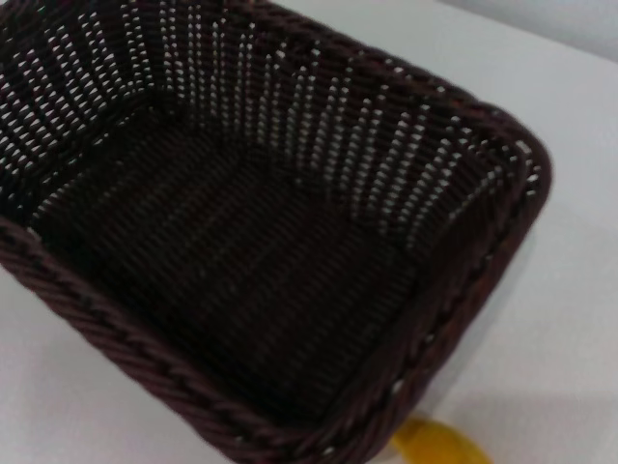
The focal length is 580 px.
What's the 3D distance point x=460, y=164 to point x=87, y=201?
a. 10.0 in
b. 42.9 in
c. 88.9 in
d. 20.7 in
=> a
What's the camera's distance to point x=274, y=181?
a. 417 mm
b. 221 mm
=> a
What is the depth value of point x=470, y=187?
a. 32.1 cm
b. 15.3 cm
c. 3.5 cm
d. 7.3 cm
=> a
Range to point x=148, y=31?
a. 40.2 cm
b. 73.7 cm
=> a
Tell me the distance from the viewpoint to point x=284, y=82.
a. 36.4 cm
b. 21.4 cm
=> a
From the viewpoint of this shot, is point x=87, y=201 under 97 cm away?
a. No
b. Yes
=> b
